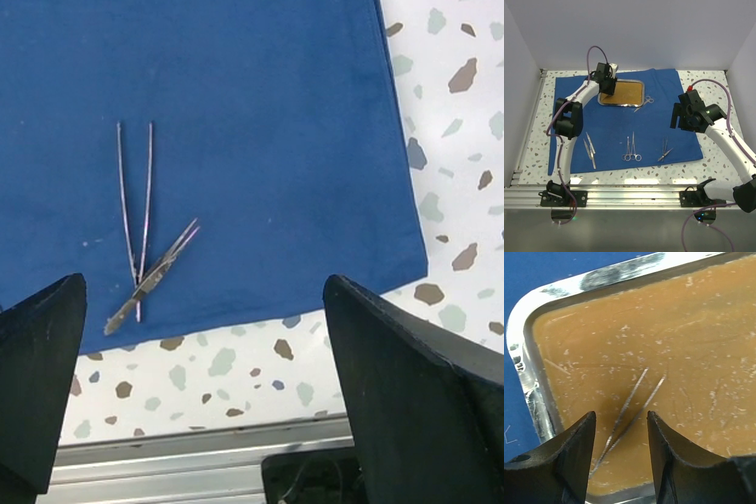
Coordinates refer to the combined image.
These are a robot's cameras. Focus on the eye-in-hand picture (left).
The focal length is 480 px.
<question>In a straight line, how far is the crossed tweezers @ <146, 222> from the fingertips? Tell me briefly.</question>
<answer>The distance separating the crossed tweezers @ <146, 222> from the fingertips is 17.2 cm.</answer>
